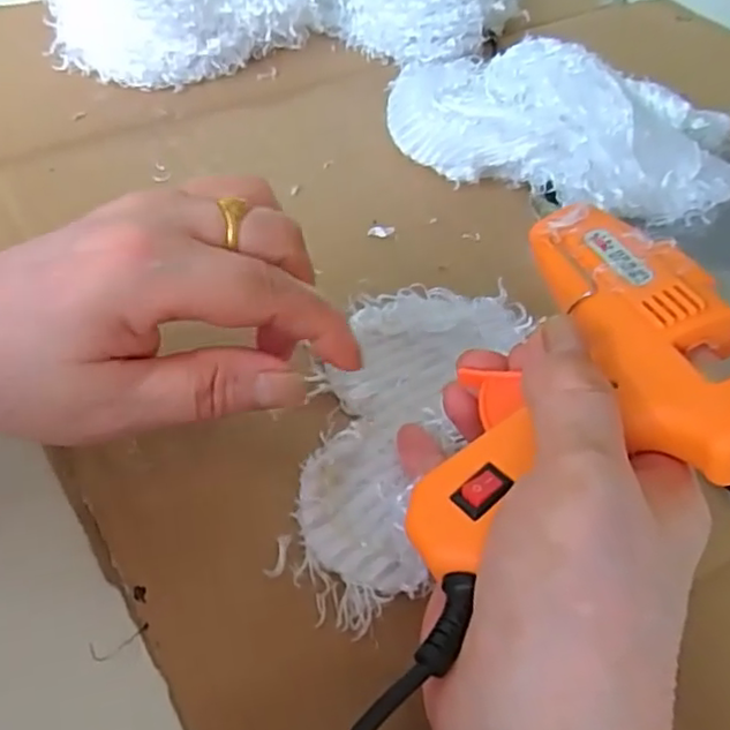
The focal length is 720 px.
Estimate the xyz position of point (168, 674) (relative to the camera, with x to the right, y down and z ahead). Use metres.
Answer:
(-0.059, 0.092, 0.216)

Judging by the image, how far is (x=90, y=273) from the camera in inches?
7.39

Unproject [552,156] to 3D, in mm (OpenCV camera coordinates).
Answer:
(96, -107, 372)

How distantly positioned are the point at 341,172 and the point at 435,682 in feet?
0.922

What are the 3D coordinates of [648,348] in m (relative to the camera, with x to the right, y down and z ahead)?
(0.080, -0.005, 0.209)

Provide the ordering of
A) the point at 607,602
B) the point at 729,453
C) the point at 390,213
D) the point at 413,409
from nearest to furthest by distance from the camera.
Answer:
1. the point at 607,602
2. the point at 729,453
3. the point at 413,409
4. the point at 390,213

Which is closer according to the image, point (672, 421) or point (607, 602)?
point (607, 602)

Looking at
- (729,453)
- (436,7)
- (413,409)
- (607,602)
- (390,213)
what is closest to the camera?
(607,602)

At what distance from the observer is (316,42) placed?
0.486 m

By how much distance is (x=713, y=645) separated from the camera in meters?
0.235

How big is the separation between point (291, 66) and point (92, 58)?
0.403ft

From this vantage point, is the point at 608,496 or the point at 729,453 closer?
the point at 608,496

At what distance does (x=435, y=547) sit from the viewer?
0.193 meters

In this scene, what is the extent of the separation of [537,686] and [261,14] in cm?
41.1

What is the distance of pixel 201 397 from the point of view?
20.4 centimetres

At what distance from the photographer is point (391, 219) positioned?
1.194 ft

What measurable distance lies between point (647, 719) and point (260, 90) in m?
0.397

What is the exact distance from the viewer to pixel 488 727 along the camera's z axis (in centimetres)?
15.9

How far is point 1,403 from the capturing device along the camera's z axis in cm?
19.5

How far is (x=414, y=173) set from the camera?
15.42 inches

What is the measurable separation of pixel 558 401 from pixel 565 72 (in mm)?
249

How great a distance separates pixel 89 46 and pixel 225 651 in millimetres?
370
